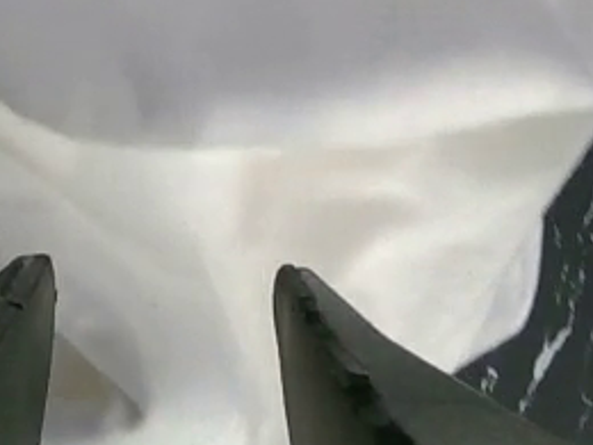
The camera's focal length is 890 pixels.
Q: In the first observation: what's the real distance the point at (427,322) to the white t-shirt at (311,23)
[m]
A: Somewhere around 0.104 meters.
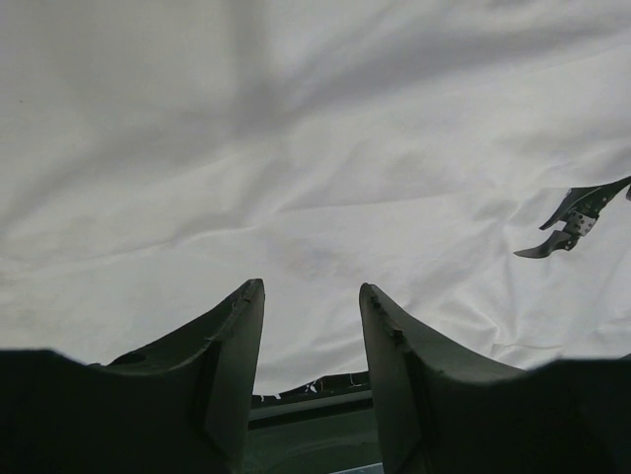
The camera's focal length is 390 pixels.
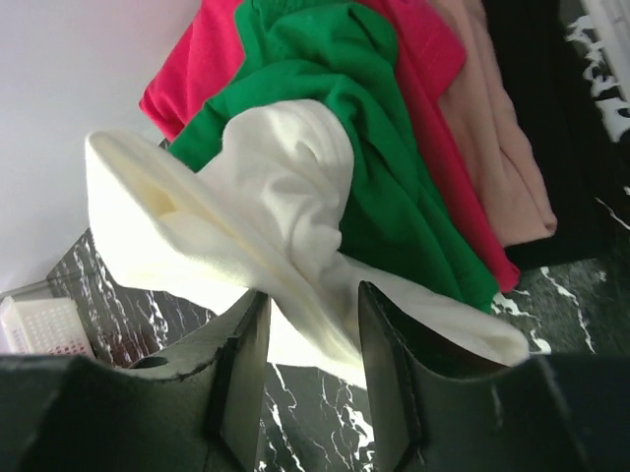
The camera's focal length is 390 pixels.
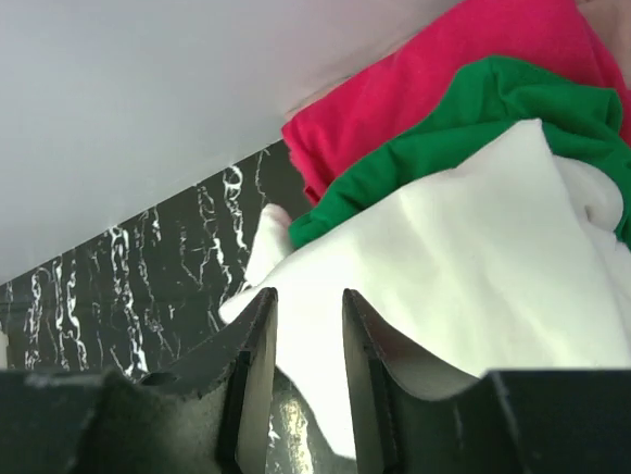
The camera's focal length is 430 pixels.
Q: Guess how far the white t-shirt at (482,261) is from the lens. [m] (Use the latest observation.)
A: Around 0.180 meters.
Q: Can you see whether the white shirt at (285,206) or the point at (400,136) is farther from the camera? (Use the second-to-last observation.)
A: Probably the point at (400,136).
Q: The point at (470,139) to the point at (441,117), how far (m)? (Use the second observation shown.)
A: Roughly 0.026 meters.
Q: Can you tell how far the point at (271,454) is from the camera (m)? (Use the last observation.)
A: Roughly 0.404 meters from the viewpoint.
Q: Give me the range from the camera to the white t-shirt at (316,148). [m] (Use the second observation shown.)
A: Roughly 0.211 meters from the viewpoint.
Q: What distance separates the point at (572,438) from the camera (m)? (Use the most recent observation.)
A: About 0.031 meters.
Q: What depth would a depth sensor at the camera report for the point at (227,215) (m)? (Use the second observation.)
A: Depth: 0.224 meters.
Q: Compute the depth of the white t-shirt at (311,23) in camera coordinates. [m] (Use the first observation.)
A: I'd estimate 0.182 meters.
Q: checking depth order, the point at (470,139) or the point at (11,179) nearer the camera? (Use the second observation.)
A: Closer: the point at (11,179)
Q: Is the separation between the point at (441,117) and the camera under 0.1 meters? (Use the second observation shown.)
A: no
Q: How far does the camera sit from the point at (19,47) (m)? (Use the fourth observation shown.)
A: Roughly 0.225 meters.
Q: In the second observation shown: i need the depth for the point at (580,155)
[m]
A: 0.244 meters.
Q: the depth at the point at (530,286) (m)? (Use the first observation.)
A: About 0.311 meters from the camera.
